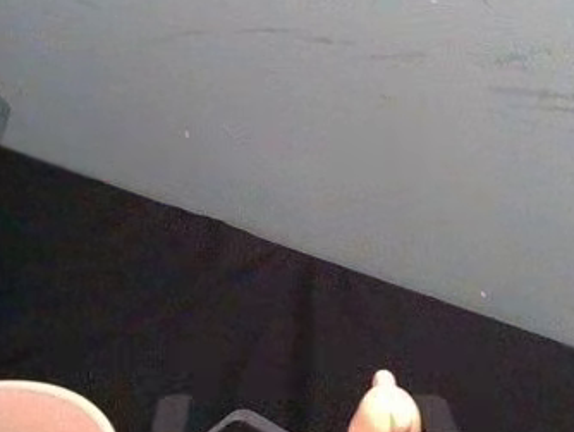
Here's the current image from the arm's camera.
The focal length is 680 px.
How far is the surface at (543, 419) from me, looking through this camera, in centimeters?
Depth: 38.3 cm.
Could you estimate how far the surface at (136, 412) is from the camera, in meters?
0.394 m, roughly.
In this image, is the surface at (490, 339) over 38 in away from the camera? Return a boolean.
False
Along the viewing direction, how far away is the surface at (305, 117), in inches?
Somewhere near 20.6 in.
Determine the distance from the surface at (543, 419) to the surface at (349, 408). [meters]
Best guess: 0.108 m.
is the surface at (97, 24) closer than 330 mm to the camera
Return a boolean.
False
